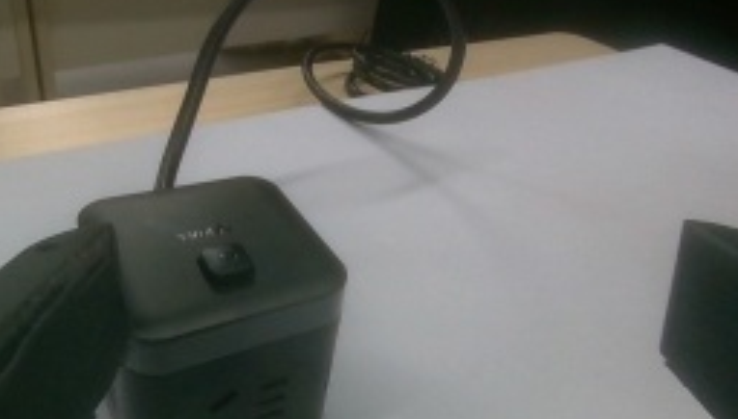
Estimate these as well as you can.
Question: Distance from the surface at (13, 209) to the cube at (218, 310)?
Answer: About 0.160 m apart.

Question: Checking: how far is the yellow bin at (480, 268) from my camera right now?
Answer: I'd need a view that shows the yellow bin, and this one doesn't.

